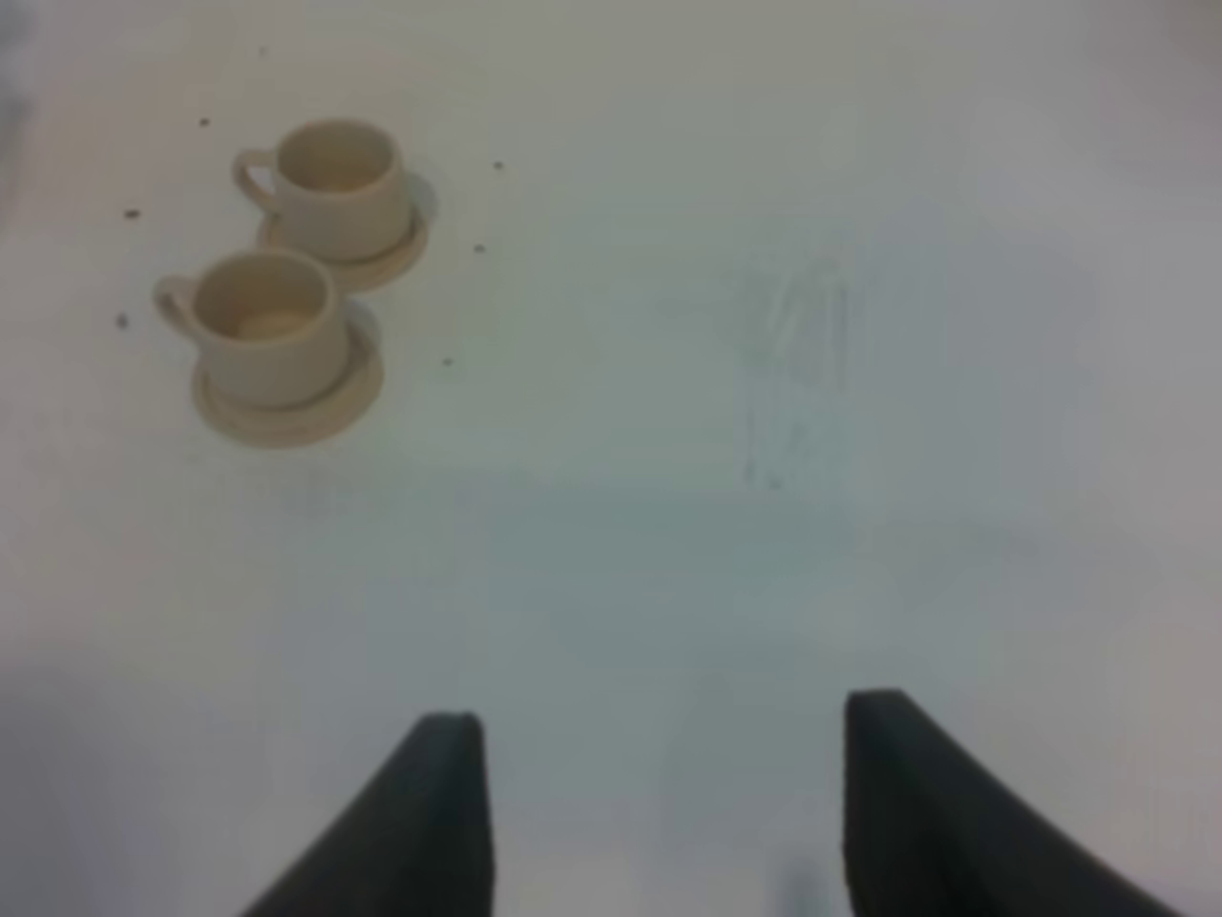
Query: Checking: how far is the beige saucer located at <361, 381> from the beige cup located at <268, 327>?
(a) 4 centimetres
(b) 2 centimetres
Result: a
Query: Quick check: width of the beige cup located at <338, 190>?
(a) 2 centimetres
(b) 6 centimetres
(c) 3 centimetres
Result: b
